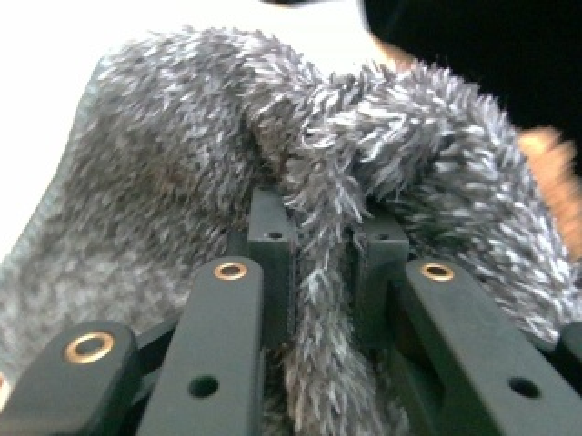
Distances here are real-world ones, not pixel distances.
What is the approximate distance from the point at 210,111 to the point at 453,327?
0.096 m

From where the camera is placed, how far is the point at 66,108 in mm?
279

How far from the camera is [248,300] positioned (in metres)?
0.067

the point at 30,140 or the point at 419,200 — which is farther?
the point at 30,140

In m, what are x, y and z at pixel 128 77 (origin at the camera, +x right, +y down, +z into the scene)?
(-0.055, -0.048, 0.132)

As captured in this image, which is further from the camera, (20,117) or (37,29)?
(37,29)

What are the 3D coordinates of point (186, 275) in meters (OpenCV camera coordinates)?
(-0.033, 0.018, 0.125)

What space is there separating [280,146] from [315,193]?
0.019 metres

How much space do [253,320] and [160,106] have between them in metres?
0.091

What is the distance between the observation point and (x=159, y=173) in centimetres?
13.0

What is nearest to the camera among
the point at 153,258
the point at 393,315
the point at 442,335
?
the point at 442,335

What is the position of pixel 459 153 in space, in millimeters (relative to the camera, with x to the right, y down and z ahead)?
(38, -14, 89)

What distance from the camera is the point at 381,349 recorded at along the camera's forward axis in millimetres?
85

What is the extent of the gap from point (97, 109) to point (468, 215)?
0.122 meters

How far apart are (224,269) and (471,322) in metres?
0.044

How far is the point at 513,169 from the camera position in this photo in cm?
8.7

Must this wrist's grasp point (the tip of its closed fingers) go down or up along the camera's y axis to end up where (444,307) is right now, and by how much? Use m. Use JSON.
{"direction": "down", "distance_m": 0.019}

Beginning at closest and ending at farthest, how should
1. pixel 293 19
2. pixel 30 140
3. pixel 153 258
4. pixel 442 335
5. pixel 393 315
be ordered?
pixel 442 335, pixel 393 315, pixel 153 258, pixel 30 140, pixel 293 19

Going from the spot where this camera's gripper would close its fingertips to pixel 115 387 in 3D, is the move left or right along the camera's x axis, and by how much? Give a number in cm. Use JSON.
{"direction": "left", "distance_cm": 2.7}

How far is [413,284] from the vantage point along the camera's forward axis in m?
0.071

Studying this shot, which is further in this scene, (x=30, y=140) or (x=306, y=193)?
(x=30, y=140)

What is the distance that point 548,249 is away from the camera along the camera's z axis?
8.5 centimetres

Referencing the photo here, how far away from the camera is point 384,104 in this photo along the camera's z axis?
0.092m

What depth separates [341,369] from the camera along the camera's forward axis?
3.18 inches

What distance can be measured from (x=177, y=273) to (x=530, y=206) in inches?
3.93

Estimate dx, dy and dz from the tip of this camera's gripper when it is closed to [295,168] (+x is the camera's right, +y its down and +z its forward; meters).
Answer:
(-0.002, -0.007, -0.013)

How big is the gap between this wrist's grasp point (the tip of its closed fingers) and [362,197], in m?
0.021
